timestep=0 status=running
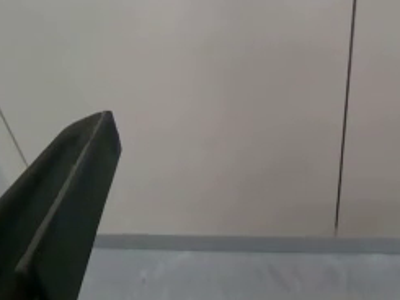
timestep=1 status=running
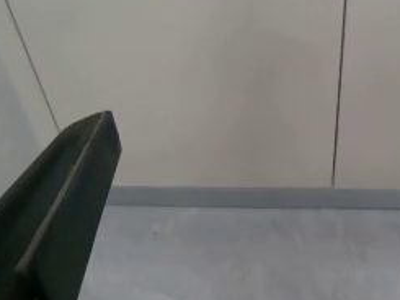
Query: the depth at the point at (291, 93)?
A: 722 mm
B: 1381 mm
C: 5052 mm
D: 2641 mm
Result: A
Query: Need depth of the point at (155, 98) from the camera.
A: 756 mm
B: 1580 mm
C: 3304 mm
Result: A
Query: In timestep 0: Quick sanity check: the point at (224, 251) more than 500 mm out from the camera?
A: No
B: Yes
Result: B
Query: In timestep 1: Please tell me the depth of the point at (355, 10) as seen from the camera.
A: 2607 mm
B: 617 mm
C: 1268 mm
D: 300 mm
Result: B
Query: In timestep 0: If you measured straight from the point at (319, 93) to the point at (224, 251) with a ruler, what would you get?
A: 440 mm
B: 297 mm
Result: A
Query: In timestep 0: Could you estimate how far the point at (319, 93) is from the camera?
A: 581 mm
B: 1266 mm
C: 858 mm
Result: A
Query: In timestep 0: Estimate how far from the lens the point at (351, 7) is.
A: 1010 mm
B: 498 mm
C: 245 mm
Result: B
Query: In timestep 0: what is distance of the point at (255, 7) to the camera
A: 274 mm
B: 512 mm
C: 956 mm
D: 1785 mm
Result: B
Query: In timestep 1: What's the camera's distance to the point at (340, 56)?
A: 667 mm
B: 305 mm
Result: A
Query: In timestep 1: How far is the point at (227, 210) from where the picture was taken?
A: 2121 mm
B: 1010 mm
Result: B
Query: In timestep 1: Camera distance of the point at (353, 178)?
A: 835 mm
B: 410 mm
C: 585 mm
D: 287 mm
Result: A
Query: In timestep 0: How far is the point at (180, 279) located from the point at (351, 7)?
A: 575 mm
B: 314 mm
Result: A
